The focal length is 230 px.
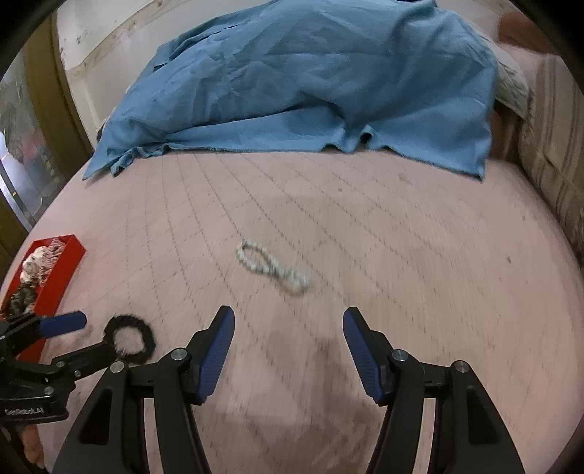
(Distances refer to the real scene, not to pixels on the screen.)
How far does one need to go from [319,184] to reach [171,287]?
0.197m

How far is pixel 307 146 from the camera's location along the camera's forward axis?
1.047 feet

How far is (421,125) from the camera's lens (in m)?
0.286

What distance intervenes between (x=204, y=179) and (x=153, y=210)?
0.087 meters

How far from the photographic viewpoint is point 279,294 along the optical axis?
0.171 m

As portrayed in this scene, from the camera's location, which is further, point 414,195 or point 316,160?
point 316,160

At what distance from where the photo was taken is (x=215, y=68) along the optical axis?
0.293 m

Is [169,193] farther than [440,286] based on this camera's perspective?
Yes

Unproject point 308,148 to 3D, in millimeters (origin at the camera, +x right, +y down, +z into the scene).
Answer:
(30, -157, 315)

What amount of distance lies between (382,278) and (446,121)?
0.317 m

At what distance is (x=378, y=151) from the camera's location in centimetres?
30.1

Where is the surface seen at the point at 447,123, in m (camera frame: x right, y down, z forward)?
(0.266, -0.213, 0.256)

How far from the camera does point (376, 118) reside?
31.8 cm

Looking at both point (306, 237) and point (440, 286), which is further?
point (306, 237)

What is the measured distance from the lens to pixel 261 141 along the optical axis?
347 mm

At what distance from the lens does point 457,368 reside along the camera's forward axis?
0.058 metres

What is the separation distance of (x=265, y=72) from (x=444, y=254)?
373 millimetres

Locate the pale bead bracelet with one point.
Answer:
(274, 266)
